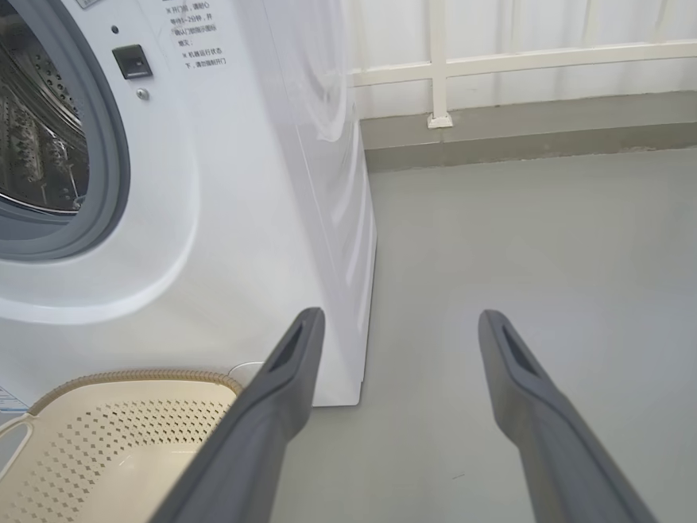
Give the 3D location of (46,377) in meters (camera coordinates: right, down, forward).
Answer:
(-0.398, 0.153, 0.541)

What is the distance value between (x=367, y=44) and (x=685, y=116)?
2.875 feet

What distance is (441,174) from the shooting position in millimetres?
1044

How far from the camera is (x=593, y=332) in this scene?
21.55 inches

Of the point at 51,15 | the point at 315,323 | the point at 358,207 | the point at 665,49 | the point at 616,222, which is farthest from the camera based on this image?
the point at 665,49

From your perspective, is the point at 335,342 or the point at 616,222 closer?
the point at 335,342

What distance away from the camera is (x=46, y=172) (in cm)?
57.2

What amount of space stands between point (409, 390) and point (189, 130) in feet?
1.378

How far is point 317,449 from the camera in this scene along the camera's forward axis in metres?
0.498

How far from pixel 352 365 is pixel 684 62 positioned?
1253 mm

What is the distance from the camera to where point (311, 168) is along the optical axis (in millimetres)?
377

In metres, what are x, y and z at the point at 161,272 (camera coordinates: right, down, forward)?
(-0.190, 0.011, 0.415)

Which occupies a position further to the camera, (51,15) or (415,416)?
(415,416)

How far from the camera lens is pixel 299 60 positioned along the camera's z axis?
352 mm

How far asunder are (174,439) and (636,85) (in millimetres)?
1384

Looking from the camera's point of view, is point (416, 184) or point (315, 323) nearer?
point (315, 323)

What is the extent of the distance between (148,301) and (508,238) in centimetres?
64.8

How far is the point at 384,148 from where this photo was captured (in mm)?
1009

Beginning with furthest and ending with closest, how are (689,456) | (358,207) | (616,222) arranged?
(616,222)
(358,207)
(689,456)

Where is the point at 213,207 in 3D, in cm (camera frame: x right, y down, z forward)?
(-11.4, -4.6, 34.2)

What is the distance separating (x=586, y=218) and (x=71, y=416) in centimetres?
92.9

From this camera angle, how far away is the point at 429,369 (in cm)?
55.7

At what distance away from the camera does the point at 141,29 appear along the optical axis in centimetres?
27.1
